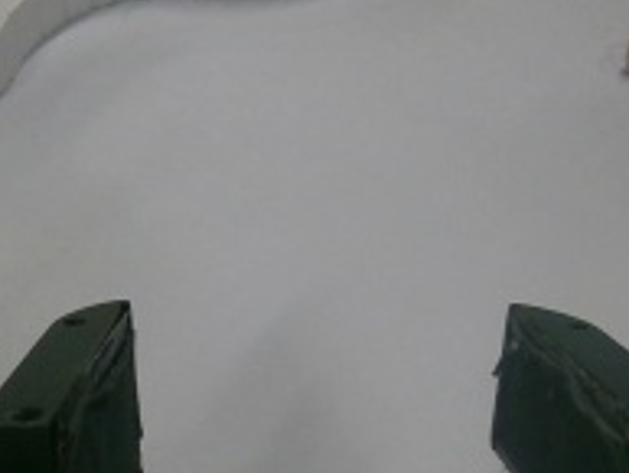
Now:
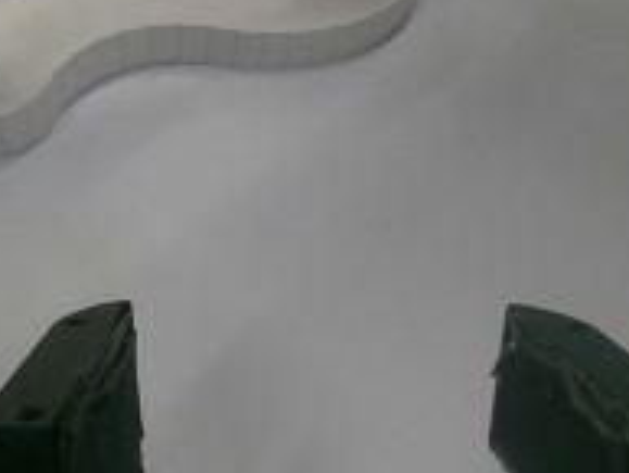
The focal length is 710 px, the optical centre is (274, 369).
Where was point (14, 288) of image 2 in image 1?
out of view
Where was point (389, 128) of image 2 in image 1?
[398, 60]
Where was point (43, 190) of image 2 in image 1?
[3, 154]
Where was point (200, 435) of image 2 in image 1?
[180, 432]
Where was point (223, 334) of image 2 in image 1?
[206, 312]
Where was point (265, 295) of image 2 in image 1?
[255, 264]
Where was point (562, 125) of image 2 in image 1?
[600, 46]
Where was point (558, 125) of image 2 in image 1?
[596, 46]
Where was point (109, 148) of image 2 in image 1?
[76, 101]
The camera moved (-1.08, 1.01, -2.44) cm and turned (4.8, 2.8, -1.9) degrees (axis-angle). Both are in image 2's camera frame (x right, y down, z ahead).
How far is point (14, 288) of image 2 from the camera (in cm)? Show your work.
Match in image 1: out of view, so can't triangulate
Depth ≈ 19.9 cm
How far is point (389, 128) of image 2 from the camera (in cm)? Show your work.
Match in image 1: (398, 60)
Lens distortion: small
Corrected for the turn = (398, 60) rotated by (-4.8, -2.8, 1.9) degrees = (368, 134)
Shift in x = 368 − 389 = -21 px
Pixels from centre = 368 − 274 = 94 px
Depth = (focal length × move right − pixels from centre × move ahead) / shift = (710 × (-1.08) − 94 × (-2.44)) / (-21) = (-766.8 − (-229.36)) / (-21) = -537.44 / (-21) = 25.6 cm
